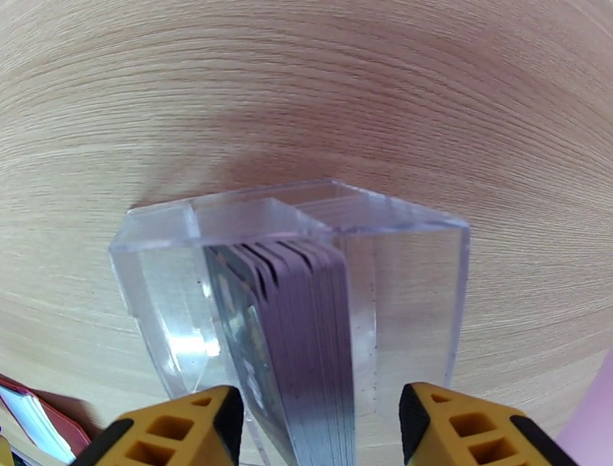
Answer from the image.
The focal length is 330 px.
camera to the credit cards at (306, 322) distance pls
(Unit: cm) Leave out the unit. 7.3
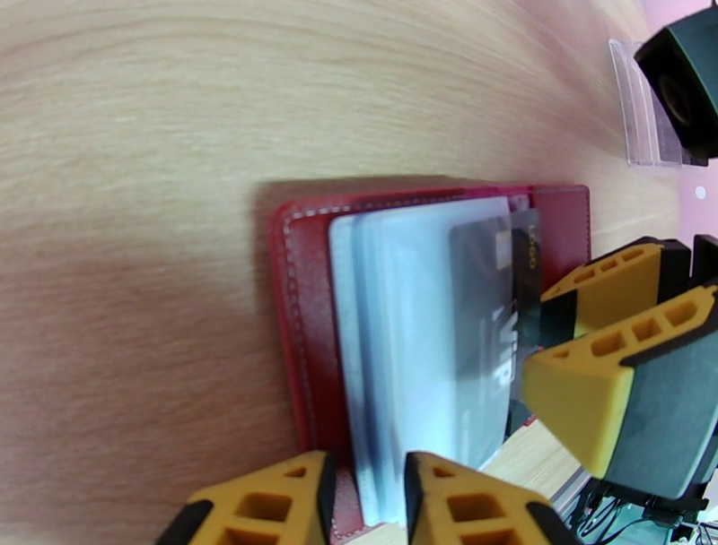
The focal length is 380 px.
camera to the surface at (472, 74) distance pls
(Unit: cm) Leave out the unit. 10.9
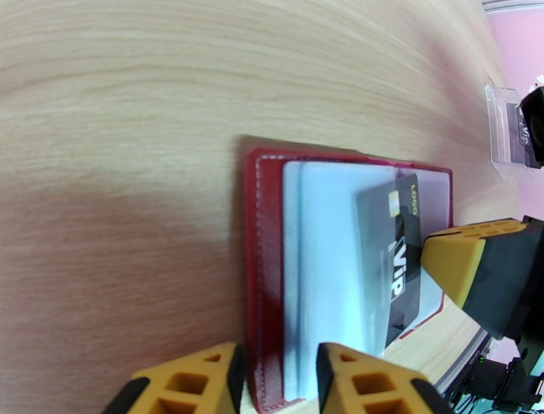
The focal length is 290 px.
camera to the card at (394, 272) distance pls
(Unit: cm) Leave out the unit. 12.5
